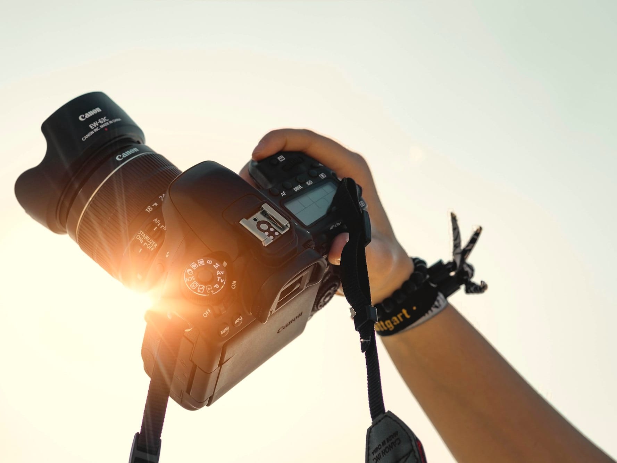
Input: Which one is less deep in the scene, the camera lens or the camera mode dial?
Output: The camera mode dial.
Input: Give an estimate of the overall length of the zoom ring.
Output: ~6.9 centimeters.
Input: Of the two, the zoom ring and the canon dslr camera, which is closest to the camera?
Output: The canon dslr camera.
Input: width of the canon dslr camera?
Output: ~15.7 centimeters.
Input: What's the minimum gripper opening that fits around the camera lens?
Output: ~8.6 centimeters.
Input: If I drew a straight line from the camera mode dial seen at (205, 277) to the zoom ring seen at (122, 208), how long would it be?
Output: ~11.0 centimeters.
